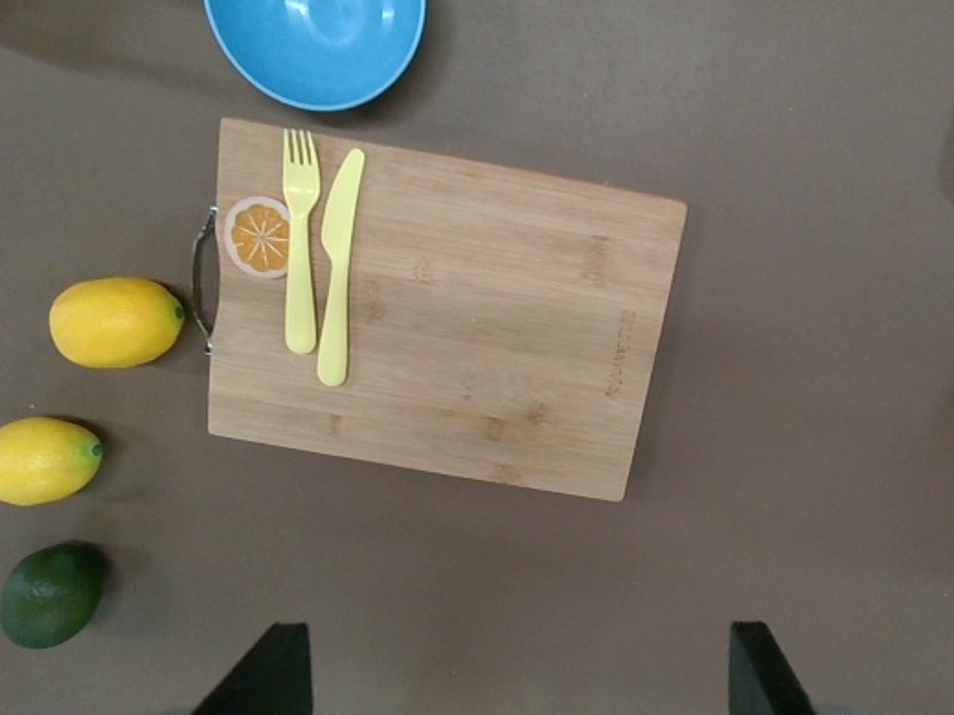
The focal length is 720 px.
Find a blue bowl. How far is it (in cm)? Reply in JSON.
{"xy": [313, 0], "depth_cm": 46.9}
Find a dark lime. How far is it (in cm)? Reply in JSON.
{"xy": [52, 594], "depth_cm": 54.4}
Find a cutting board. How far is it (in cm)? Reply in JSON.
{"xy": [510, 287], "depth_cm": 51.8}
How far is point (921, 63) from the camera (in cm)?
49.0
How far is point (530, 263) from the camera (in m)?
0.513
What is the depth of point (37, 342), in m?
0.542
